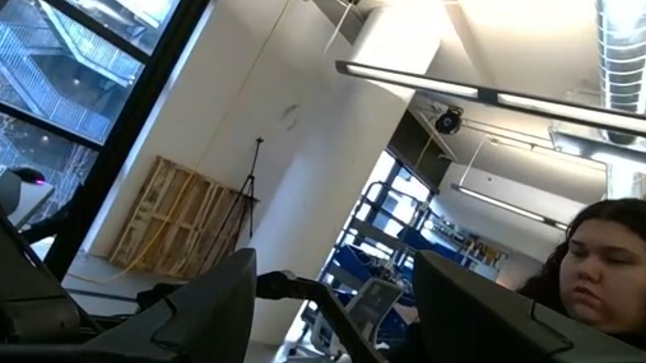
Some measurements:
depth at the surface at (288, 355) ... 3.46 m
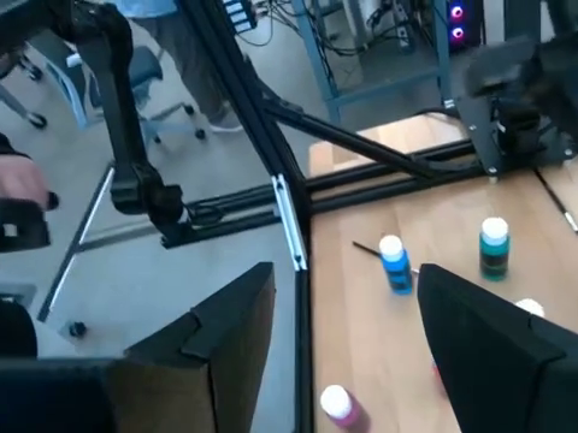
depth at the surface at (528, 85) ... 0.26 m
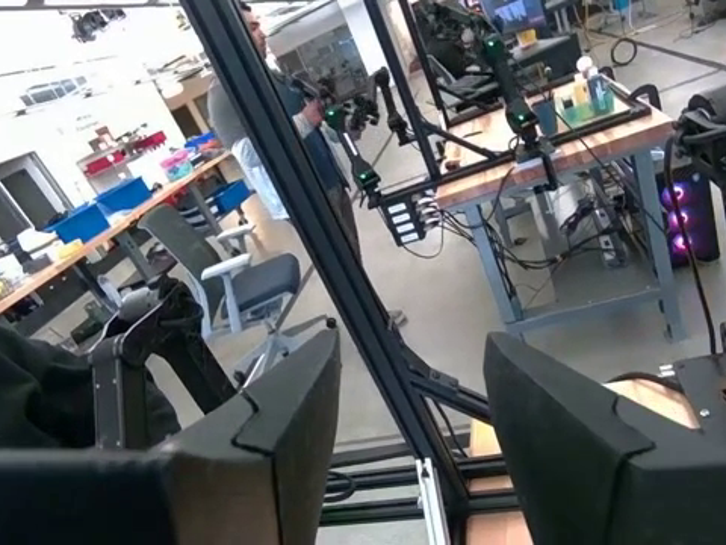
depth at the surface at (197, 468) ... 0.04 m
